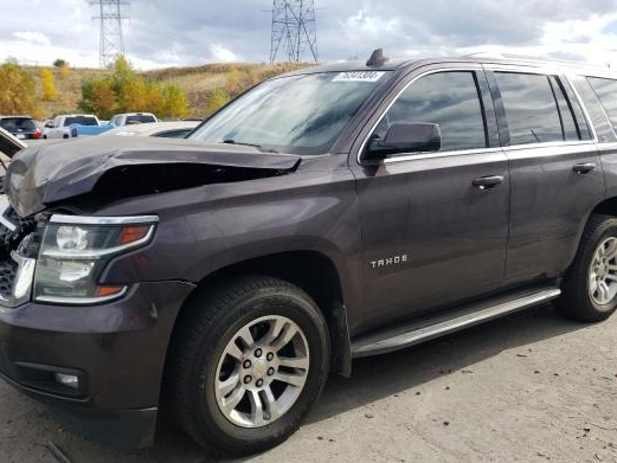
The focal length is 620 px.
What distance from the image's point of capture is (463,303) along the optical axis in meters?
3.96

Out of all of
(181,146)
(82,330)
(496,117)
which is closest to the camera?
(82,330)

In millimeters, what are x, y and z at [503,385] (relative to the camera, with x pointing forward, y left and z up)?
(3783, -1203, -947)

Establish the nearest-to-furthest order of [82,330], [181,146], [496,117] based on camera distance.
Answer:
1. [82,330]
2. [181,146]
3. [496,117]

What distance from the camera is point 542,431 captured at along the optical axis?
322 cm

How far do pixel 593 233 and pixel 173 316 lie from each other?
3341 mm

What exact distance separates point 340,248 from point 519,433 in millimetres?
1351

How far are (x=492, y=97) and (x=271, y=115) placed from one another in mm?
1427

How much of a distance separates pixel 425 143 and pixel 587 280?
2.30 meters

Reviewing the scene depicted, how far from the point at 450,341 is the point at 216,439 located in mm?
2228

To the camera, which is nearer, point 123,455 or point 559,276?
point 123,455

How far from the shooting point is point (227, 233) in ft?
9.01

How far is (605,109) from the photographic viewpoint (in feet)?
15.8

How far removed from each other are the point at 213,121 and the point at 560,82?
2555 mm

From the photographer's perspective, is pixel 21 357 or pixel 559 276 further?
pixel 559 276

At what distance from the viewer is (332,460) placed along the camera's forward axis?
2968 mm

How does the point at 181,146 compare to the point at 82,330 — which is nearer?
the point at 82,330

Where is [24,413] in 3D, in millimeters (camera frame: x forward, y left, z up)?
(3442, 1592, -1022)

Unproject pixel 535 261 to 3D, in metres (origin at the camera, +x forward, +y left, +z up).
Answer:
(4.23, -1.55, -0.20)

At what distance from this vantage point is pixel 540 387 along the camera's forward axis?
375cm

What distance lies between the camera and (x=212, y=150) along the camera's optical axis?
2844mm

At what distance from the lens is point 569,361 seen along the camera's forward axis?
4.15 metres

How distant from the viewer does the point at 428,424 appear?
331 cm
